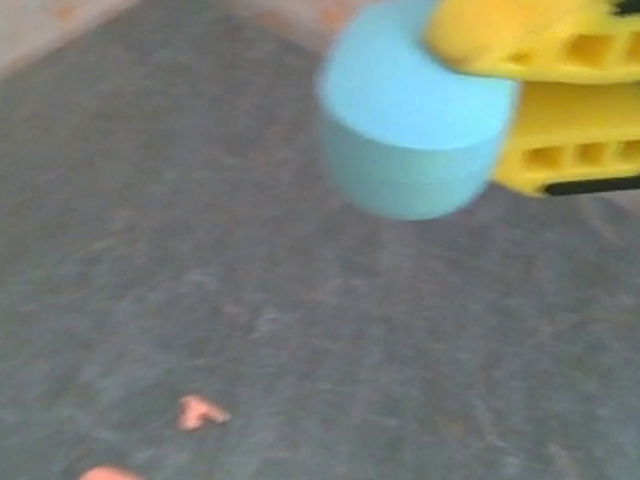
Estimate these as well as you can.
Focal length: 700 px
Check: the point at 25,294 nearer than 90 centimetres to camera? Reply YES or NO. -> YES
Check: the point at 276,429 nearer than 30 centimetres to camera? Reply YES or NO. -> NO
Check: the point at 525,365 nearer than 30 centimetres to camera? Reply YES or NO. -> NO
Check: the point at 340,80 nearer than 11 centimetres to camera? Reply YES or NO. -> NO
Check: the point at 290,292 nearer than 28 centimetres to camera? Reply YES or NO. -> NO
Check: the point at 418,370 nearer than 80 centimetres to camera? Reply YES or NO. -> YES
